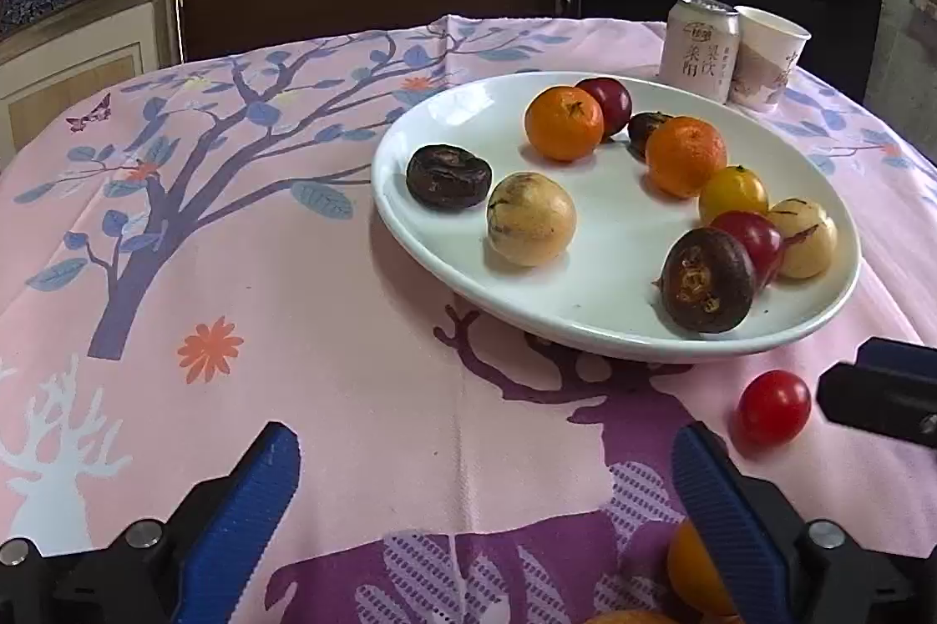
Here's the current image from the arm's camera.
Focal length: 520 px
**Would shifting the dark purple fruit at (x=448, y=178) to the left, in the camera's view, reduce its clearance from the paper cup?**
No.

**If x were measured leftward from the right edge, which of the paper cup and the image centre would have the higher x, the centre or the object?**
The centre.

